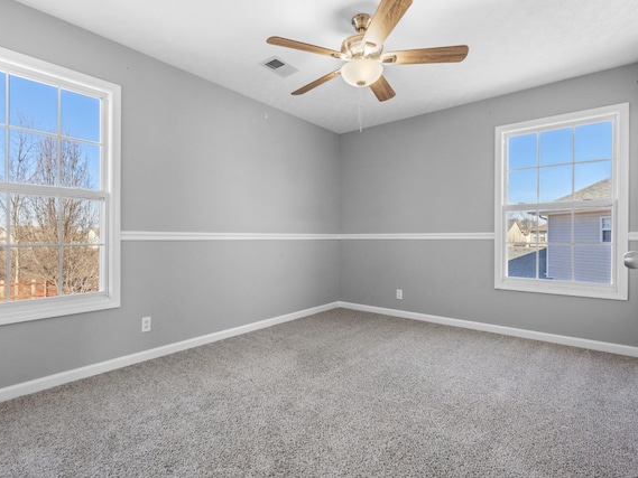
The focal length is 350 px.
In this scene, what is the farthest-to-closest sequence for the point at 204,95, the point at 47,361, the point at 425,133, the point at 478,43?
the point at 425,133 > the point at 204,95 > the point at 478,43 > the point at 47,361

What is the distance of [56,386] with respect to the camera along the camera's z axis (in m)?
2.24

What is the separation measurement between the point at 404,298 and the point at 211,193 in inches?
103

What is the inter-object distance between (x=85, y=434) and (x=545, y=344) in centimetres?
366

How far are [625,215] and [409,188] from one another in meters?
1.99

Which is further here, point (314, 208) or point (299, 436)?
point (314, 208)

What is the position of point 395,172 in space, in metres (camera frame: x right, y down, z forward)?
(0.96, -0.84, 4.41)

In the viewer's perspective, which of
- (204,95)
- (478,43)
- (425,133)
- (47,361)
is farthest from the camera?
(425,133)

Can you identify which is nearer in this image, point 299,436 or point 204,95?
point 299,436

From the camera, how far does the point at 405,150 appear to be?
4318 millimetres

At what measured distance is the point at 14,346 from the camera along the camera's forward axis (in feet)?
6.85

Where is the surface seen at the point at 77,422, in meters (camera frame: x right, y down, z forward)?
(-1.31, 1.00, 1.83)

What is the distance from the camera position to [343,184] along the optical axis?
4.91 meters

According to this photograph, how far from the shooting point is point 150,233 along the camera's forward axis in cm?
279

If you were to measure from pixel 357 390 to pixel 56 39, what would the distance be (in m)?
3.10

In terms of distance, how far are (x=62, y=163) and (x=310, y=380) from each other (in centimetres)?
232

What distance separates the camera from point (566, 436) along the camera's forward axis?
1.82 metres

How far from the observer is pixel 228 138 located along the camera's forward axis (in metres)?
3.43

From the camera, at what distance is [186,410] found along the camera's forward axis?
198cm

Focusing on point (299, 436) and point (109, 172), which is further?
point (109, 172)

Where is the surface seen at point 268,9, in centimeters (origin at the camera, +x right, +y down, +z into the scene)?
(-33, -150, 225)

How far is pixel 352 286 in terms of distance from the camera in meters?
4.82

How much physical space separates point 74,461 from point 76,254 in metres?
1.47
